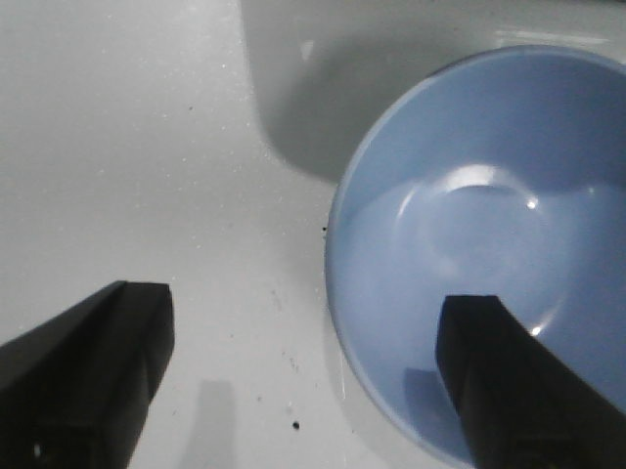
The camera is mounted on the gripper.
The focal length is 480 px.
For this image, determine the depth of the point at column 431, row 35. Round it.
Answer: 22 cm.
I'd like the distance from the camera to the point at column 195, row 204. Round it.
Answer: 22 cm.
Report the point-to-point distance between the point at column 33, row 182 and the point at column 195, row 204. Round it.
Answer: 7 cm.
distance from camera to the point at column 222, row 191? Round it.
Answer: 22 cm.
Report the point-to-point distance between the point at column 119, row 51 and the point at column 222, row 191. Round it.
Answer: 8 cm.
